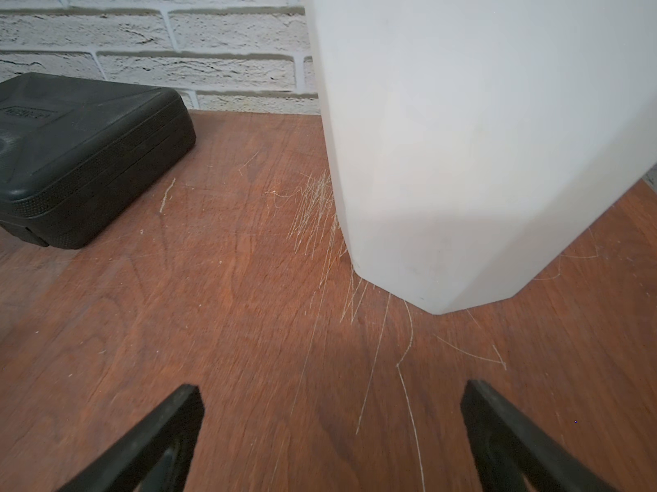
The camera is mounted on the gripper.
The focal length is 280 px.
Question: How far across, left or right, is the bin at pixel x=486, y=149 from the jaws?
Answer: Right by 5.3 cm

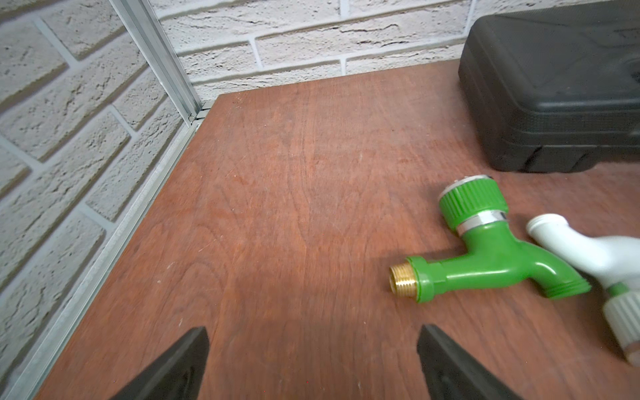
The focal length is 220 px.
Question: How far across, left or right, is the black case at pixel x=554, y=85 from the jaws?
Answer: Right by 17.9 cm

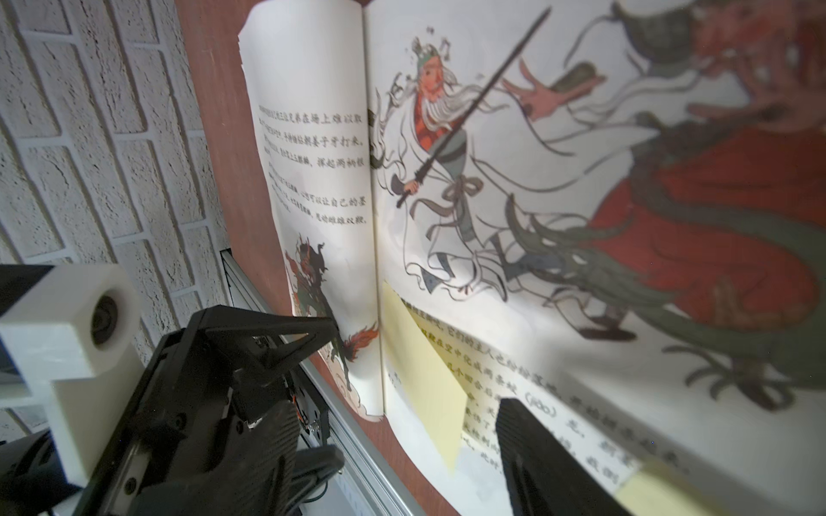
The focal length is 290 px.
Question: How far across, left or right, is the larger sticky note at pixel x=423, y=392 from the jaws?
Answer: Right by 1.2 cm

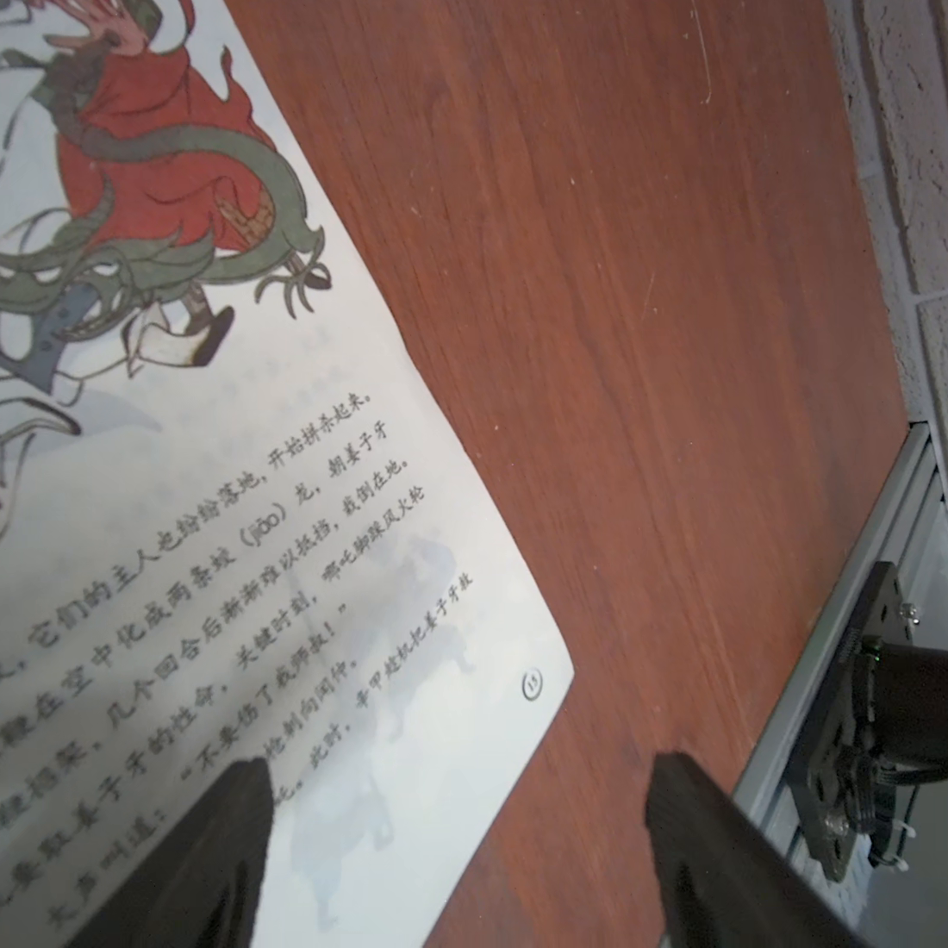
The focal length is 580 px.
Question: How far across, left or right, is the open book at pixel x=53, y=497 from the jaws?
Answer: Left by 7.2 cm

